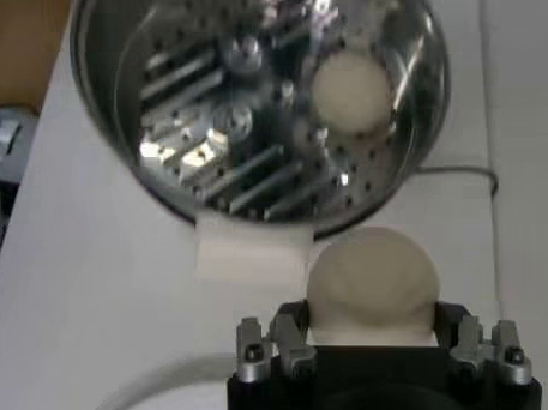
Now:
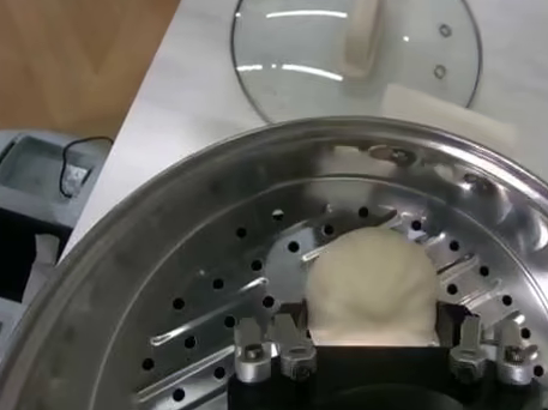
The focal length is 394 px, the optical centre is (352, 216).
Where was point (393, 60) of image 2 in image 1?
out of view
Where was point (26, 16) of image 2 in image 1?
out of view
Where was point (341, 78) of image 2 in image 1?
out of view
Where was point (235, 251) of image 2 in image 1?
[185, 23]
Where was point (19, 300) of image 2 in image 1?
out of view
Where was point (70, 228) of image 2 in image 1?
[10, 179]
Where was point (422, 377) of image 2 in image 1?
on the gripper
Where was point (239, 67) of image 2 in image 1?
out of view
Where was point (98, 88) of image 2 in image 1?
[4, 65]
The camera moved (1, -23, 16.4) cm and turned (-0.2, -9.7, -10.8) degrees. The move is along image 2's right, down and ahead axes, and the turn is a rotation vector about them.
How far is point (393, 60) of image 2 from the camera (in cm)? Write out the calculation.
Same point in image 1: out of view, so can't triangulate
Depth by eye: about 44.3 cm
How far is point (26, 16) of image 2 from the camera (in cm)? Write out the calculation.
Same point in image 1: out of view, so can't triangulate
Depth by eye: about 107.3 cm
